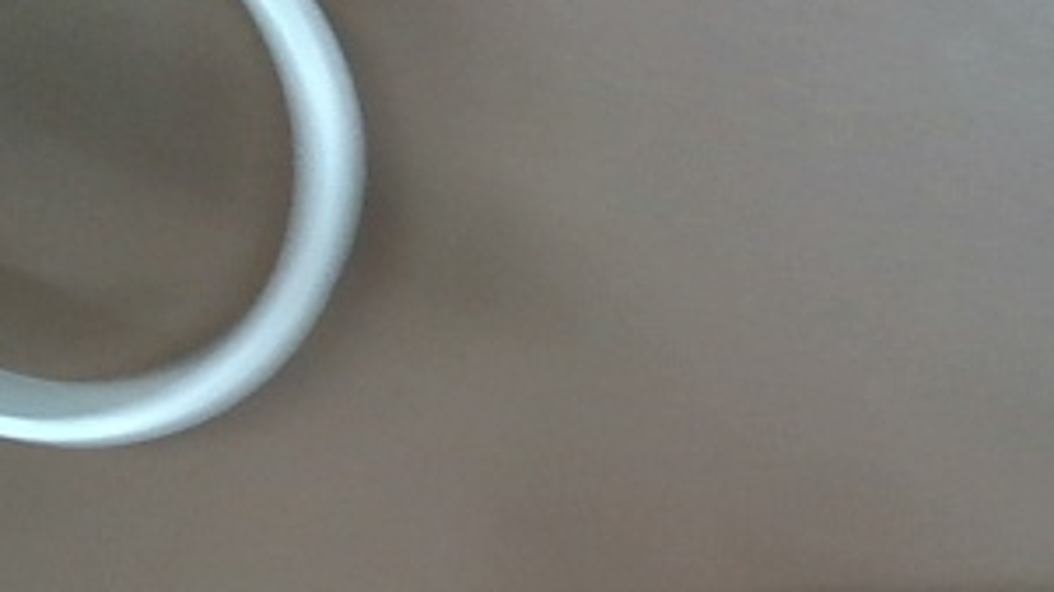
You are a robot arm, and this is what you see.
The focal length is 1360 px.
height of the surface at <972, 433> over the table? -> Approximately 0.0 cm.
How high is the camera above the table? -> Approximately 36.5 cm.
